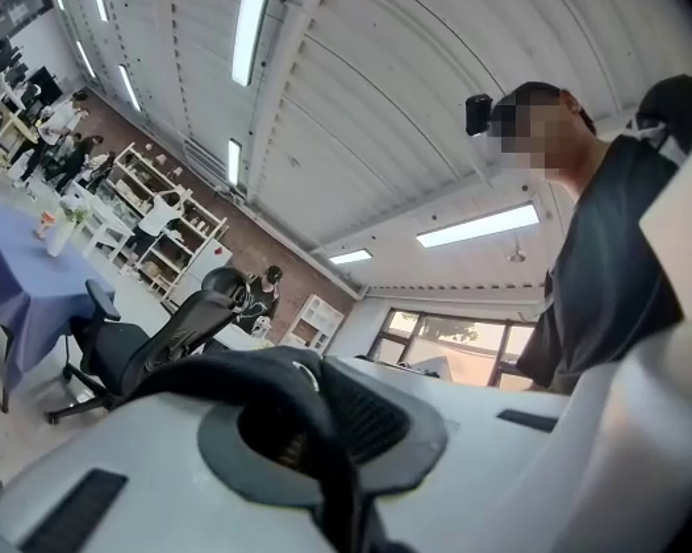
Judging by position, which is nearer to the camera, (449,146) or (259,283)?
(449,146)

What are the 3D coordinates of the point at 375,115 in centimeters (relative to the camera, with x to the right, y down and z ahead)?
(31.8, -145.7, 148.6)

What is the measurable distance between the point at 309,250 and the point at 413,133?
3.566m

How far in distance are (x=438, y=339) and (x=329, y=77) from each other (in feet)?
13.641

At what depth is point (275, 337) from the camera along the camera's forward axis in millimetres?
4481

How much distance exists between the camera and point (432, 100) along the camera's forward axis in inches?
45.95

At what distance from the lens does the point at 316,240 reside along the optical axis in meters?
4.492

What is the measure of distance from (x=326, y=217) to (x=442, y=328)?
299.6 cm

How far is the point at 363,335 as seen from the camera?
472.8 cm

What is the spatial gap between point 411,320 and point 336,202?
2.925 m

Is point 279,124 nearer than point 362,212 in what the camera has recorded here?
Yes

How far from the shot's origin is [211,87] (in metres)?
1.655

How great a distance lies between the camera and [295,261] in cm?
465.6

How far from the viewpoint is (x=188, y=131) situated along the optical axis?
2.711m

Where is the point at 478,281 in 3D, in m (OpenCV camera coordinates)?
(2.065, 0.100, 2.881)

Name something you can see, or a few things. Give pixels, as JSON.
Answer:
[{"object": "black strap", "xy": [291, 403]}]

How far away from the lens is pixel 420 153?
1.647m

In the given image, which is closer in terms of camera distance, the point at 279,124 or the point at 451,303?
the point at 279,124
